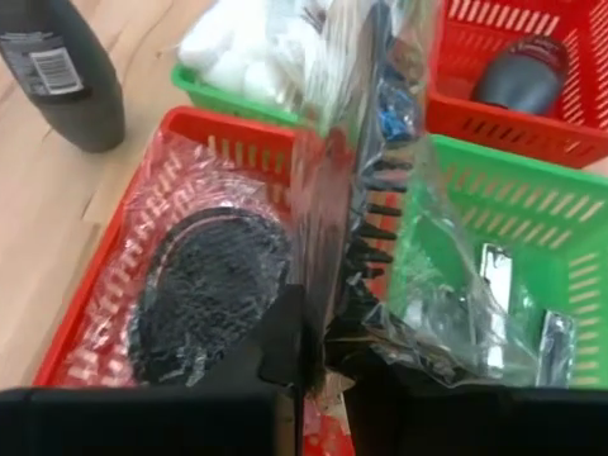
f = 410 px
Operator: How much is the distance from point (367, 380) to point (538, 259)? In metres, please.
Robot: approximately 0.201 m
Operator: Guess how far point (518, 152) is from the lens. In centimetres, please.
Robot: approximately 23.5 cm
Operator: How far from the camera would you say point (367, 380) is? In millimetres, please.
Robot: approximately 71 mm
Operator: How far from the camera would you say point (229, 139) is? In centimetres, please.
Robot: approximately 20.2 cm
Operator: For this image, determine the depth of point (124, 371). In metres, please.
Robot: approximately 0.158 m
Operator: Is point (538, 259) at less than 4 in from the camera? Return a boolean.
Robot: false
